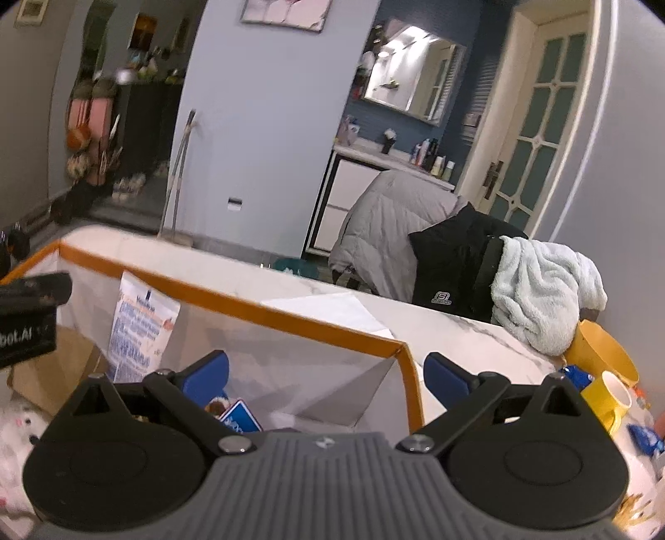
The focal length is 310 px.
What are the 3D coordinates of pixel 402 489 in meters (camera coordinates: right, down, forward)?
(0.011, 0.034, 0.043)

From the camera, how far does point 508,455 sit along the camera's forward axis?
48 millimetres

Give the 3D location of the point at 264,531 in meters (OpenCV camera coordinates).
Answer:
(-0.011, 0.036, 0.034)

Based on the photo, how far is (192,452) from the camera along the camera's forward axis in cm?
5.1

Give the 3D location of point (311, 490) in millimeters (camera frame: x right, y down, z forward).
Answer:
(-5, 34, 44)

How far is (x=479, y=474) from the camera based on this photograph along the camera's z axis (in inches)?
1.77

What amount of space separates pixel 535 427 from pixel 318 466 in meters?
0.049

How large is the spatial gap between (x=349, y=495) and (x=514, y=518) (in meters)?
0.028

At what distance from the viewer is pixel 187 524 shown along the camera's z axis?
0.032 m

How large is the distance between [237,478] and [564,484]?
0.197 feet

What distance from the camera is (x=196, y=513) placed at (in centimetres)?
3.5

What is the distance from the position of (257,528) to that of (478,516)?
3.4cm

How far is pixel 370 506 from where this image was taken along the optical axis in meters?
0.040

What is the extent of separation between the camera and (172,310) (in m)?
0.203

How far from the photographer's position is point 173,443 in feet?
0.172

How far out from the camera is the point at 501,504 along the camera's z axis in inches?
1.44
